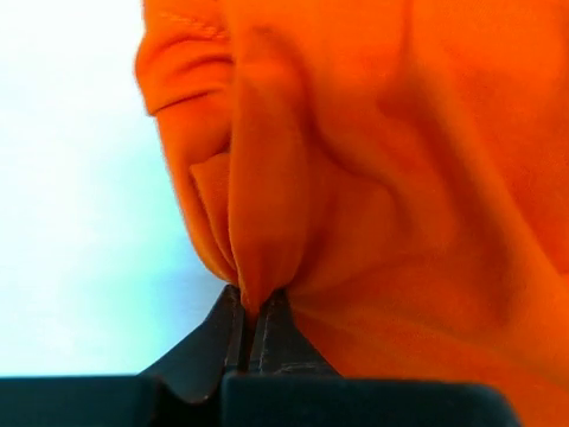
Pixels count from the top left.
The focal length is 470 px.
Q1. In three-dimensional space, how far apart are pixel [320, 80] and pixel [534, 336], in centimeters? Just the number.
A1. 10.0

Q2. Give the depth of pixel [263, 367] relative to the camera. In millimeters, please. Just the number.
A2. 81

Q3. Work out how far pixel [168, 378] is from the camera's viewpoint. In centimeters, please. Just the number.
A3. 7.5

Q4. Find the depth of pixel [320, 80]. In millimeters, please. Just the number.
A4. 139

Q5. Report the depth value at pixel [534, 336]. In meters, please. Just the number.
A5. 0.139

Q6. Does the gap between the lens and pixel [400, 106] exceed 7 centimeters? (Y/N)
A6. Y.

